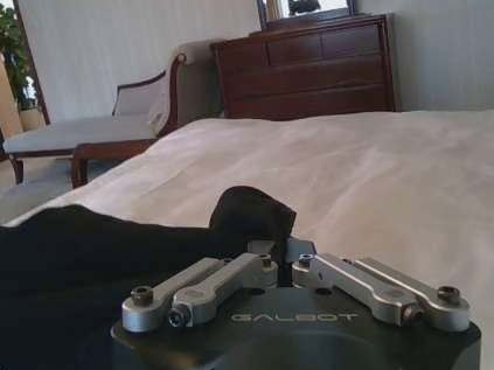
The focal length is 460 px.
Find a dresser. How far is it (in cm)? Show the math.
Location: (329, 67)
Edge pixels: (220, 77), (392, 61)
Apparent span = √((392 − 220)² + (77 − 61)²) = 173 px
True span ≈ 112.5 cm
Depth = focal length × true span ÷ apparent span = 460 × 112.5 ÷ 173 = 299.1 cm
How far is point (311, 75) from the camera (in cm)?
289.8
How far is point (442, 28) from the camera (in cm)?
300.0
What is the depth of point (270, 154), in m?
1.034
